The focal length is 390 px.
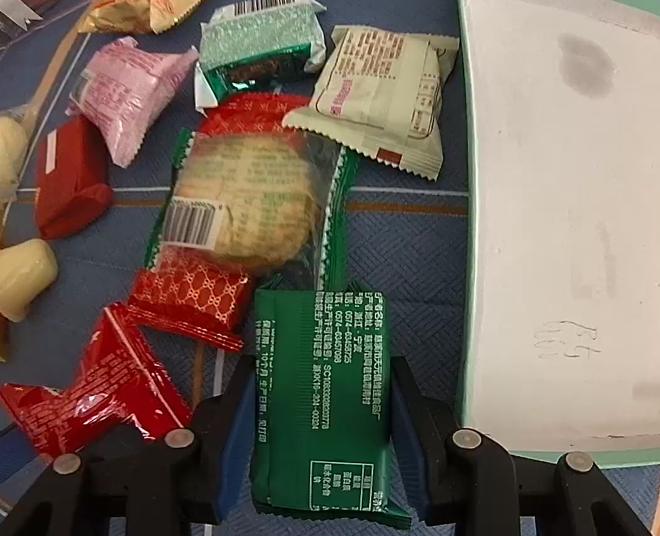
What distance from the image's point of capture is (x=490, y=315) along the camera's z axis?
129mm

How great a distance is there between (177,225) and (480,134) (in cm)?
12.5

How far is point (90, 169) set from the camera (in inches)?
6.66

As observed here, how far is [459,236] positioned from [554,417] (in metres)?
0.08

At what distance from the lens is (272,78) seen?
0.555 ft

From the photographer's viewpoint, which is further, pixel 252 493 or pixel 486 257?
pixel 486 257

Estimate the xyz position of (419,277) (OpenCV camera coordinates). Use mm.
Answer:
(33, 4, 139)

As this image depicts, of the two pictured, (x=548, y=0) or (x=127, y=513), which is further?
(x=548, y=0)

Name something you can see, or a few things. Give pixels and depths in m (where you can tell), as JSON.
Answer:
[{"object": "pink packet", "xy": [129, 91], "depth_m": 0.151}, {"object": "green foil packet", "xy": [261, 48], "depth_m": 0.155}, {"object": "clear biscuit pack", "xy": [242, 204]}, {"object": "red patterned bar", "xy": [191, 293], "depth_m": 0.143}, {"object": "cream packet", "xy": [387, 98], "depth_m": 0.141}, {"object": "dark green packet", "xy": [321, 386], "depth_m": 0.111}]

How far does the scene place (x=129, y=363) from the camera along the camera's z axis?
124 mm

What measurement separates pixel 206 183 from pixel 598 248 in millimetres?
152

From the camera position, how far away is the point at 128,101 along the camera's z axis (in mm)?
152

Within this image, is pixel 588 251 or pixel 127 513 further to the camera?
pixel 588 251

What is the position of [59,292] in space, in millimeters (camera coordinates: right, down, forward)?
(-146, 14, 172)

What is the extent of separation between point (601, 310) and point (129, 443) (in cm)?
18.0

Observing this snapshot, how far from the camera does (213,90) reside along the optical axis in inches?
6.64

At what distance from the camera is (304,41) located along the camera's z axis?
153 millimetres

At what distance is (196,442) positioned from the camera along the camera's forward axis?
0.249 feet
